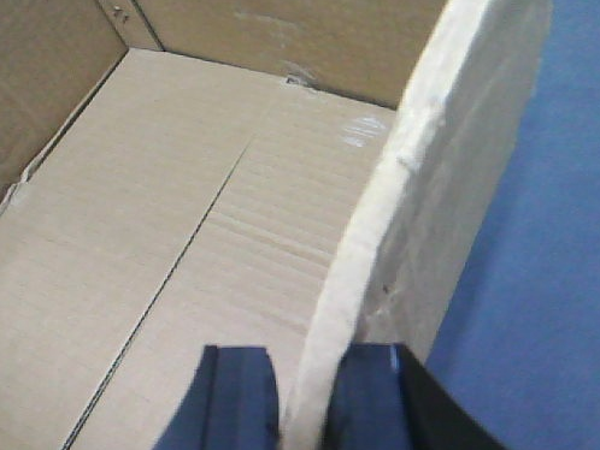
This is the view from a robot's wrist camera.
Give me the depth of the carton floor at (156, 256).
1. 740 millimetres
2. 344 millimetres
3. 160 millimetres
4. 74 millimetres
2
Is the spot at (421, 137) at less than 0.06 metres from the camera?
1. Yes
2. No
2
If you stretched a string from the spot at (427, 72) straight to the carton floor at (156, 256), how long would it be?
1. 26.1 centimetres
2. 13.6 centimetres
1
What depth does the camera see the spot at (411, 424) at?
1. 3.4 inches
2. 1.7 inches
1
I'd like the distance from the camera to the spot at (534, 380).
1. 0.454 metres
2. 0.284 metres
1
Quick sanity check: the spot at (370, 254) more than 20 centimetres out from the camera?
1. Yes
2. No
2
